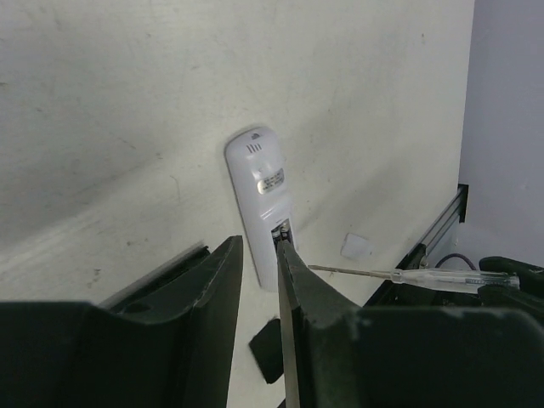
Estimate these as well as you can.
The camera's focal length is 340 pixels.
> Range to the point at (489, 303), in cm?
18.6 cm.
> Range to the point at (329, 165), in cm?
33.4 cm.
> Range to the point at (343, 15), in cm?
29.7 cm.
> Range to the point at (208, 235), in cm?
24.6 cm.
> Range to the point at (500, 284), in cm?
18.8 cm.
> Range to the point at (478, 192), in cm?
68.4 cm.
